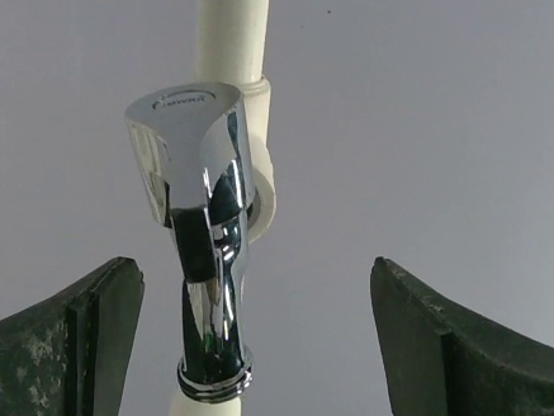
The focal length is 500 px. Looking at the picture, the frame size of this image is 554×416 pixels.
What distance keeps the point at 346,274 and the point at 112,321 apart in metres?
0.513

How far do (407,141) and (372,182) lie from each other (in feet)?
0.197

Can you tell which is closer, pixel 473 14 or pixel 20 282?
pixel 473 14

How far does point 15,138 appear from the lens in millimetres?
520

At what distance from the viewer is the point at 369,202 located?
0.582 m

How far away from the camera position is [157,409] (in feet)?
2.194

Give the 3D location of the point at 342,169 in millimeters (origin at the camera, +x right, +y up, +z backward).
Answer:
(75, 44, -565)

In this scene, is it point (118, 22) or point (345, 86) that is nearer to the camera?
point (118, 22)

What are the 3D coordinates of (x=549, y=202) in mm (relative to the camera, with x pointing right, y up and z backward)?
(329, 7, -599)

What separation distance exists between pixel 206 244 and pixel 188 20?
46.9cm

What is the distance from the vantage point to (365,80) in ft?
1.742

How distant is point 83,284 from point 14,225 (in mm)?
506

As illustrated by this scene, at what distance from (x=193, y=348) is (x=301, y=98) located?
444 millimetres

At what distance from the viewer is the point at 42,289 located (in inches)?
23.04

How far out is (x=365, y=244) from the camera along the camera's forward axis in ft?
1.971

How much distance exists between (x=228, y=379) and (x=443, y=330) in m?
0.056

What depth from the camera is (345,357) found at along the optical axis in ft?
2.158

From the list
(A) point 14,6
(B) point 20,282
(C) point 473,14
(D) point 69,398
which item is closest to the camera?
(D) point 69,398

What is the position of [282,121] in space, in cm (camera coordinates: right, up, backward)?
(0.5, 9.4, -54.0)

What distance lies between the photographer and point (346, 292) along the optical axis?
0.623 meters

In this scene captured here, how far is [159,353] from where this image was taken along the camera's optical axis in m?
0.637

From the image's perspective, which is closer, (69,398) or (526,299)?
(69,398)

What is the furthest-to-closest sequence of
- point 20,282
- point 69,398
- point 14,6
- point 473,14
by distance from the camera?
1. point 20,282
2. point 473,14
3. point 14,6
4. point 69,398
